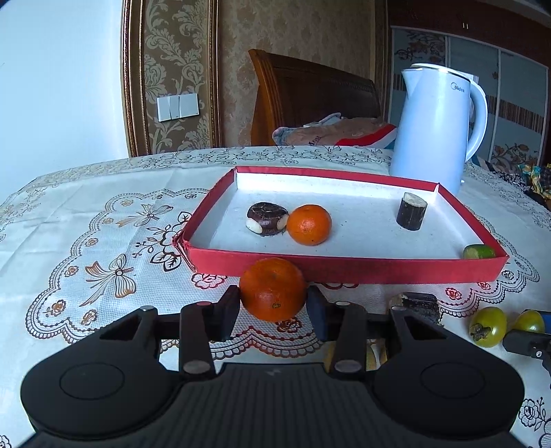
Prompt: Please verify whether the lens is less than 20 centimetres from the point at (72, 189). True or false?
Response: false

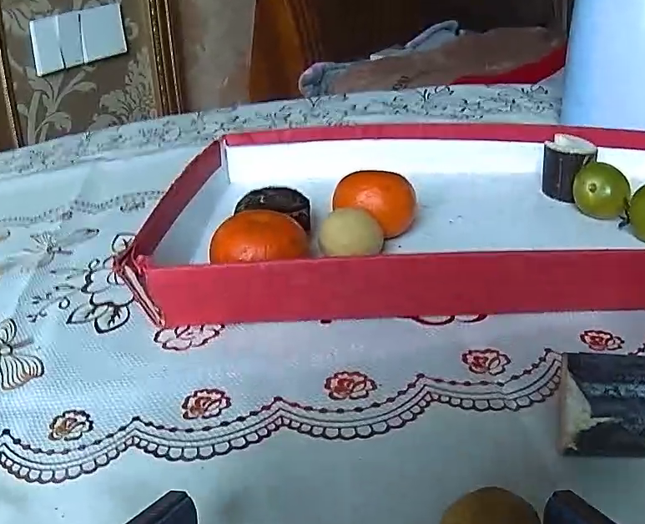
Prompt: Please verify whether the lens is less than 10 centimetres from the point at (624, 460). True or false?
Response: false

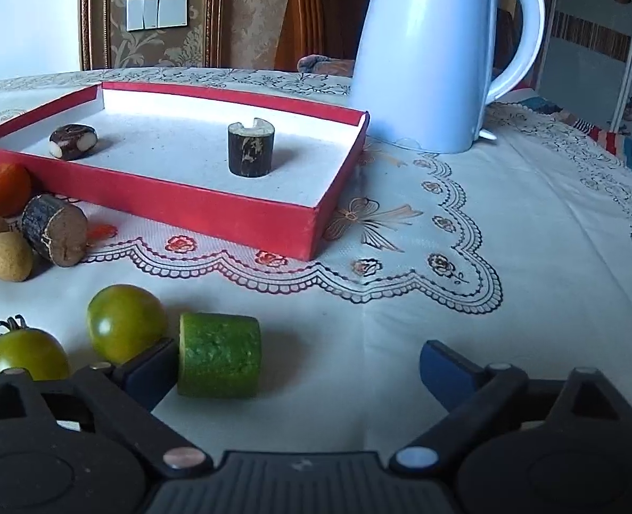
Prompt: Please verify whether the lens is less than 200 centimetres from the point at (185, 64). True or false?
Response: true

